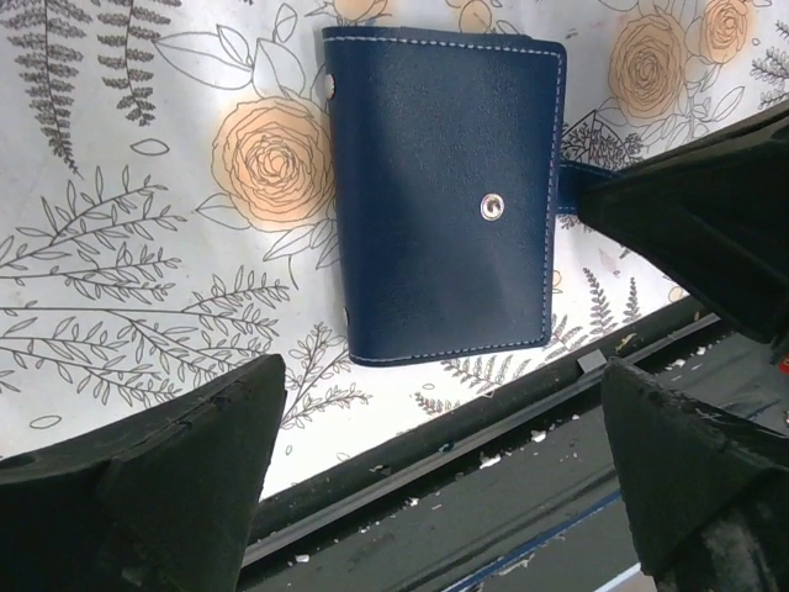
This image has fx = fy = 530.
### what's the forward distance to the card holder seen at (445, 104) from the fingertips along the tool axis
Around 6.8 centimeters to go.

